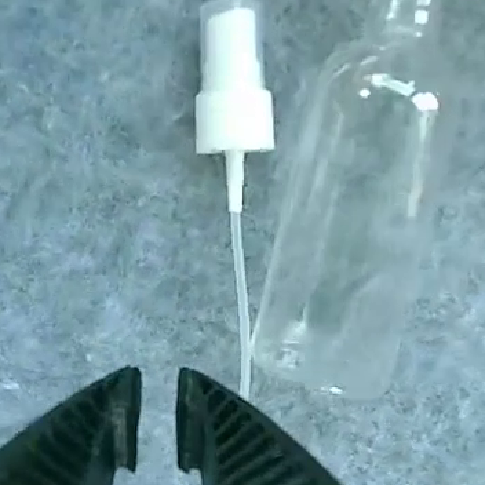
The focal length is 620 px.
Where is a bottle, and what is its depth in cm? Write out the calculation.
Location: (367, 150)
Edge pixels: (290, 171), (432, 197)
Apparent size = √((432 − 290)² + (197 − 171)²) = 144 px
Physical size ≈ 4.8 cm
Distance = focal length × physical size ÷ apparent size = 620 × 4.8 ÷ 144 = 20.7 cm
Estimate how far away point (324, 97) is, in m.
0.20
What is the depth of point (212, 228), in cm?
19.9
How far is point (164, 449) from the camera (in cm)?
21.0
